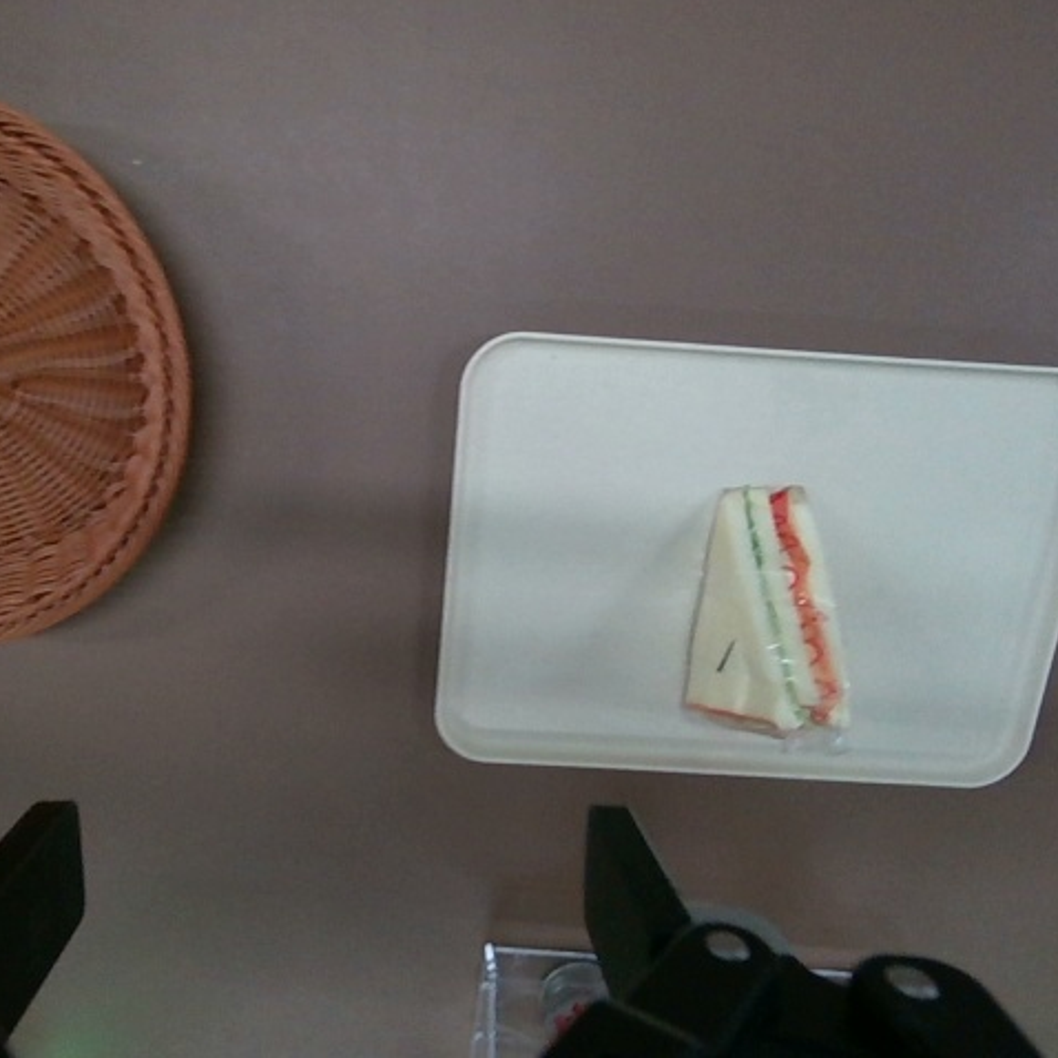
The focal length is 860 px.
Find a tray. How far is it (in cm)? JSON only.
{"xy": [952, 472], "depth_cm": 50.6}
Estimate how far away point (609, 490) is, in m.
0.510
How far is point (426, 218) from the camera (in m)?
0.474
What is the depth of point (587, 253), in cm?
47.8
